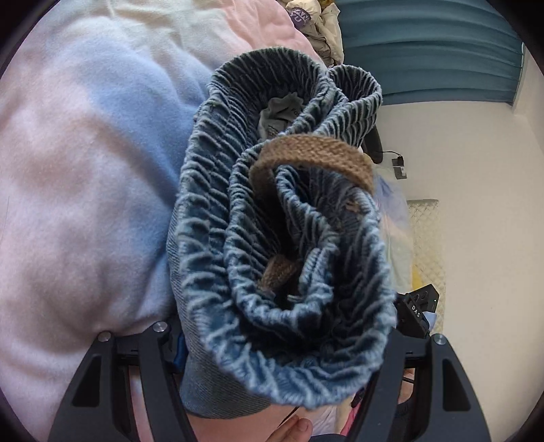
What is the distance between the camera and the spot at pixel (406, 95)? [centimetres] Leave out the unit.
118.2
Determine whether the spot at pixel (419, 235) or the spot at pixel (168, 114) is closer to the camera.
spot at pixel (168, 114)
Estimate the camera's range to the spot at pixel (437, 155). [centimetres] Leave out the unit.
109.1
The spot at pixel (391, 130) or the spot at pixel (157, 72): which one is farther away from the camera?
spot at pixel (391, 130)
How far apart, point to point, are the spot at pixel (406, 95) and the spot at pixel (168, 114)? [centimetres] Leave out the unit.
194.9
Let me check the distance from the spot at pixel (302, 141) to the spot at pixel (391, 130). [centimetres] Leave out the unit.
176.1
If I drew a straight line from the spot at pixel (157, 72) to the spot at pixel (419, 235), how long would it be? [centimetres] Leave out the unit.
135.9
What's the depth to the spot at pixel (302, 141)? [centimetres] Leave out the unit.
6.2
